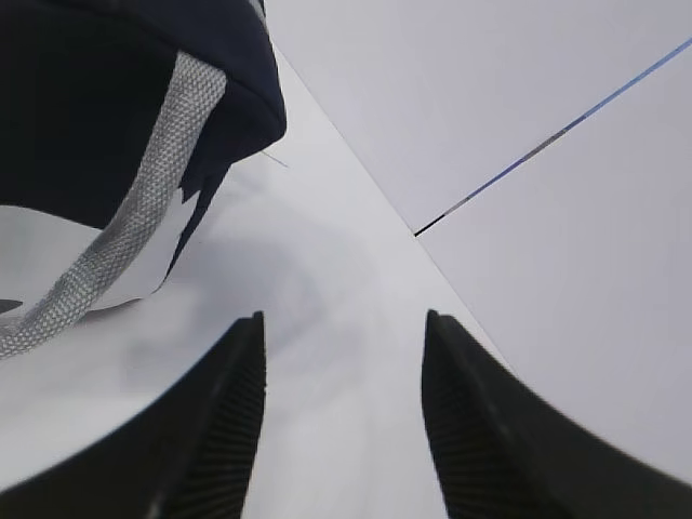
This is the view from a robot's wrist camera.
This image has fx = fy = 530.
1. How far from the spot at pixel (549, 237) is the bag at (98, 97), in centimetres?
41.7
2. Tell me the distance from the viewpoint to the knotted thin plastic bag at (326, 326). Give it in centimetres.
not in view
